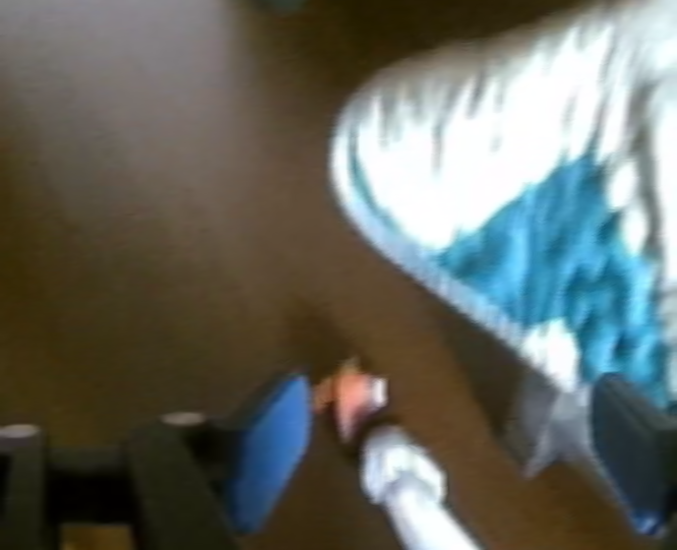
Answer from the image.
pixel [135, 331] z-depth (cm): 60
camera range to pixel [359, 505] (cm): 52
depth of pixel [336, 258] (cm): 63
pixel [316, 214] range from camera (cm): 65
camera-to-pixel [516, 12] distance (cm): 78
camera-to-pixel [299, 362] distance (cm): 58
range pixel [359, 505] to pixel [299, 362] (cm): 12
